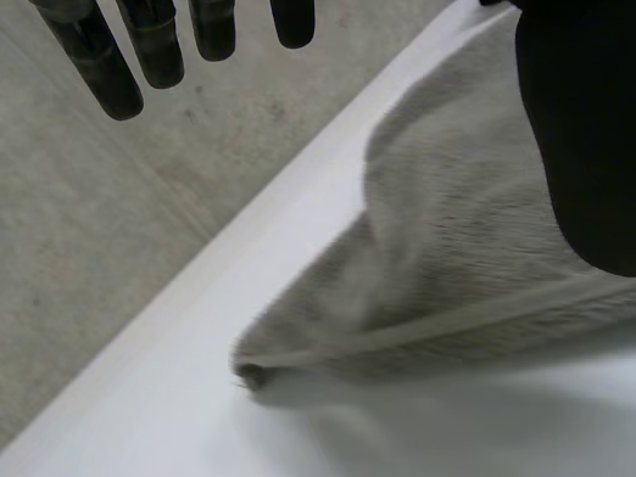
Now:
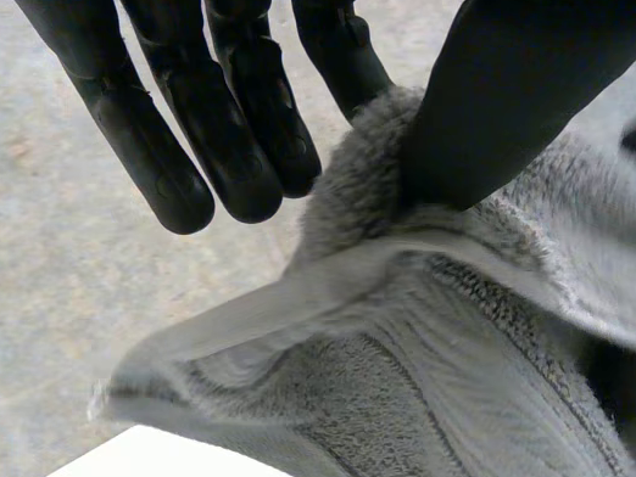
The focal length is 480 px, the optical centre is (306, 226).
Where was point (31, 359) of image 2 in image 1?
out of view
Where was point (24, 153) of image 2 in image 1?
out of view
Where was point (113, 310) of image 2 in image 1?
out of view
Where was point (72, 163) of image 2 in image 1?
out of view
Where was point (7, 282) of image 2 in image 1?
out of view
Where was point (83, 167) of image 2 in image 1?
out of view
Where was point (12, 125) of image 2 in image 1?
out of view
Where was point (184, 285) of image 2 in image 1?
[47, 232]
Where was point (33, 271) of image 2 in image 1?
out of view
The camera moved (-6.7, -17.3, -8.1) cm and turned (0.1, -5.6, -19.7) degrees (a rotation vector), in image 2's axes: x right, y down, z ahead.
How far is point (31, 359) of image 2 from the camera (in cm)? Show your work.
Same point in image 1: out of view, so can't triangulate
Depth ≈ 62.7 cm
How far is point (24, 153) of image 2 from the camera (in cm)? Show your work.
Same point in image 1: out of view, so can't triangulate
Depth ≈ 59.5 cm
